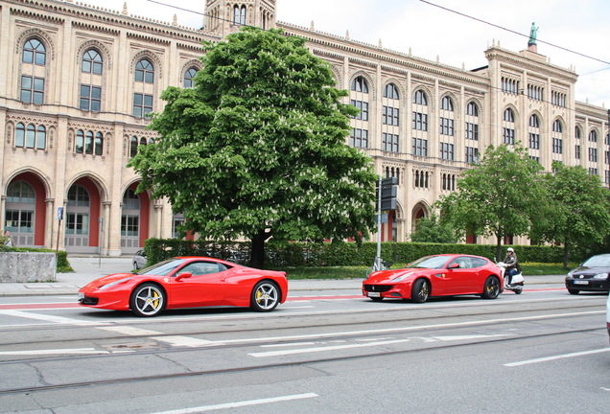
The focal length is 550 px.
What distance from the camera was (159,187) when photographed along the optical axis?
2356 centimetres

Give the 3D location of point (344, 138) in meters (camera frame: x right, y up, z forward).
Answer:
(1.89, 3.26, 26.14)

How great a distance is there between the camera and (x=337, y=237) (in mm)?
25203

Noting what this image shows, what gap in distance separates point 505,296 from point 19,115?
127 feet

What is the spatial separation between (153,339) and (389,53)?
5647cm

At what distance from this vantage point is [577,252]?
47.3 m

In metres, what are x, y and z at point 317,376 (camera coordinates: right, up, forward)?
(0.15, -1.92, 6.25)

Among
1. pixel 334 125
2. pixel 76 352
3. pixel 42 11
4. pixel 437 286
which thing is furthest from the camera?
pixel 42 11

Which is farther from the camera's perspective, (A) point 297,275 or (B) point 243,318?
(A) point 297,275

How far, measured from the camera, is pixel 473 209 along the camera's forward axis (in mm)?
33969

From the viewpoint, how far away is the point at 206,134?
78.5 ft

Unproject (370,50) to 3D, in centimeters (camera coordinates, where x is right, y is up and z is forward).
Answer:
(703, 1679, 5881)

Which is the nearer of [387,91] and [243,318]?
[243,318]

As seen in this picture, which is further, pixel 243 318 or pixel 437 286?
pixel 437 286

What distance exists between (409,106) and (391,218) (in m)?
12.7

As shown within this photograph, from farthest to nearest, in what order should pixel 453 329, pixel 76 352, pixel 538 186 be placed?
pixel 538 186
pixel 453 329
pixel 76 352

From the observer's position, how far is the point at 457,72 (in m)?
65.0

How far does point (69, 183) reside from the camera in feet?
144

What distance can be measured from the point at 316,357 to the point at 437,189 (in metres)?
57.9

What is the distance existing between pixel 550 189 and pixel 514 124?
104 feet

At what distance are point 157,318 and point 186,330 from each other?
1.50 metres

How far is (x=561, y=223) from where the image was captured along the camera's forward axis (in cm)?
3728

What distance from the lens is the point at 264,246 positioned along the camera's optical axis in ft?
88.8
